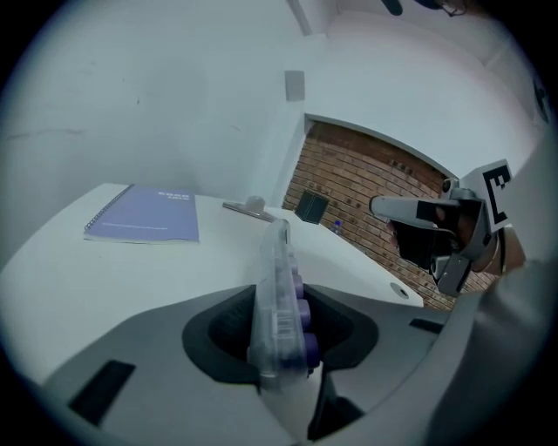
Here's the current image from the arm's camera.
Question: Which is the far one, the point at 302,199 or the point at 338,233?
A) the point at 302,199 B) the point at 338,233
Answer: B

Question: For my depth test, please say which of the point at 237,192 and the point at 346,257 is the farther object.
A) the point at 237,192 B) the point at 346,257
Answer: A

Question: Please tell me the depth of the point at 347,224 as seen from the camera.
A) 107cm B) 197cm
Answer: A

Question: Pick the nearer of the point at 275,151 and the point at 189,116.
A) the point at 189,116 B) the point at 275,151
Answer: A

